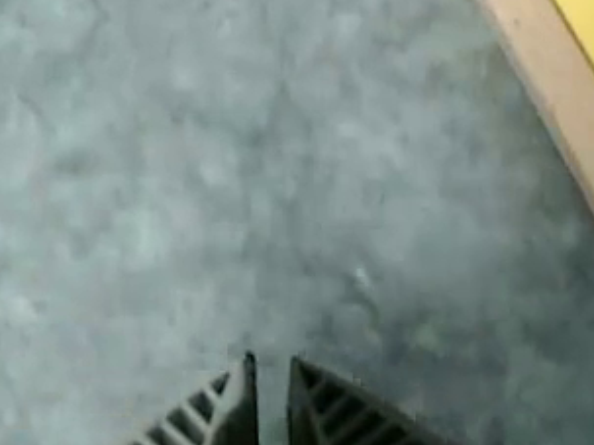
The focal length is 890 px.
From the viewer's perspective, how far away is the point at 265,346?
0.488 feet

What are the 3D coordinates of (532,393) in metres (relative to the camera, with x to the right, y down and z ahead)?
(0.036, 0.026, 0.136)

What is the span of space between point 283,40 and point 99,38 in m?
0.037

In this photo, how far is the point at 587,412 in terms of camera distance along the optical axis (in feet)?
0.439

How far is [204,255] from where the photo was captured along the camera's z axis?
0.155 m

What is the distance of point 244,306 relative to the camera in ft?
0.497

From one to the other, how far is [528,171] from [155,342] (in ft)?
0.227

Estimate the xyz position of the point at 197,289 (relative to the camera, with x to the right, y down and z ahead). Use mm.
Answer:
(-17, 12, 155)

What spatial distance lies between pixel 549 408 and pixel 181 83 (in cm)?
8.5

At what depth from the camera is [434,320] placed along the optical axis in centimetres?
14.2

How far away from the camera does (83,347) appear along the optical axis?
0.518ft

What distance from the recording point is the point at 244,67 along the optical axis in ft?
0.527

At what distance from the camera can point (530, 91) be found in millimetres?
144

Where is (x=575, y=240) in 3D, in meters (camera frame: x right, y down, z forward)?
(0.044, 0.003, 0.139)

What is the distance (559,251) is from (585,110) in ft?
0.074

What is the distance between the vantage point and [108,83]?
0.167m

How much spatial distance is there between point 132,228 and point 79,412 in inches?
1.30
